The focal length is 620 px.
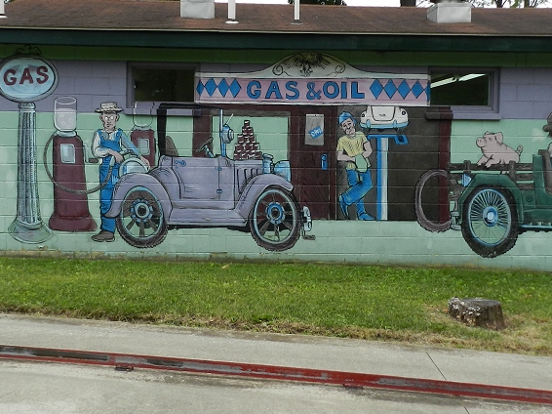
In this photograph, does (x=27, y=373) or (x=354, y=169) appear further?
(x=354, y=169)

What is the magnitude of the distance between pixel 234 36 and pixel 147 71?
1.54 metres

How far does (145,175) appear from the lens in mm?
9786

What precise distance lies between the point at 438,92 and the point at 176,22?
4.44 metres

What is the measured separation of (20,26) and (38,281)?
3.96m

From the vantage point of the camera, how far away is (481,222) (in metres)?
10.2

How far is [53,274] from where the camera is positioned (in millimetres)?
8498

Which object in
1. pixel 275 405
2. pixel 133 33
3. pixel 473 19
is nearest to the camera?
pixel 275 405

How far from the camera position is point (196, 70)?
9.81m

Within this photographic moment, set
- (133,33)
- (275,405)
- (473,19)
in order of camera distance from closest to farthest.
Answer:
(275,405)
(133,33)
(473,19)

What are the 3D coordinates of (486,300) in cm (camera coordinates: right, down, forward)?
(239, 105, 733)

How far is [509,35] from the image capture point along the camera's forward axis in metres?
9.68

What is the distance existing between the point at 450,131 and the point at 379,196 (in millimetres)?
1519

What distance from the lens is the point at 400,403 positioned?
5.09 metres

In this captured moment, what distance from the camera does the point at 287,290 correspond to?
816cm

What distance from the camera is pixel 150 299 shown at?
7.32 meters

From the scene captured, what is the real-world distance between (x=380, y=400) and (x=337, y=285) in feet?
11.4

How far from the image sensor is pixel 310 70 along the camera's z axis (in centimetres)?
991

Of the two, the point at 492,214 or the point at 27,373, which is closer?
the point at 27,373

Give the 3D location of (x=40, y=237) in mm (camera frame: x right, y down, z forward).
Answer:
(-3759, 486, 9764)

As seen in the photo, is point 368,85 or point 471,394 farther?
point 368,85

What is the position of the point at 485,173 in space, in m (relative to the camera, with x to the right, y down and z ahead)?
(3.33, -0.55, 10.14)

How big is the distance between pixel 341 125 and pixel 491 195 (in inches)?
104
